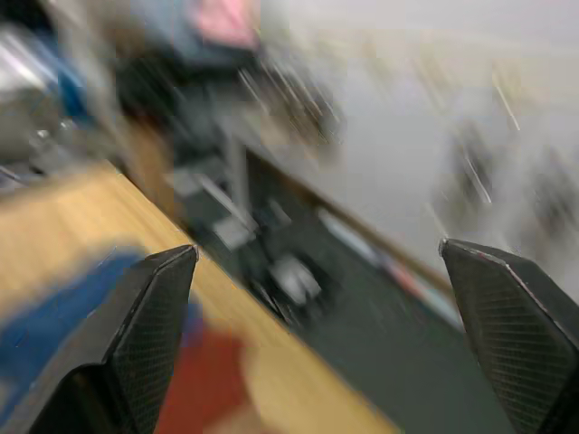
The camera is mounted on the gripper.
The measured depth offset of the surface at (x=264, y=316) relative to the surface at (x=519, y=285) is 29.4 cm.
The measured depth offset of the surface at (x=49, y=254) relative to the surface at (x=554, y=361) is 36.9 cm.
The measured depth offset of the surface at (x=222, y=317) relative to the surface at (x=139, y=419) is 29.4 cm.
